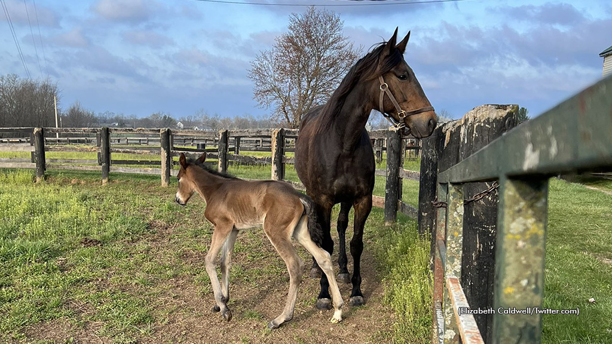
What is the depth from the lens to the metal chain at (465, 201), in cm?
189.4
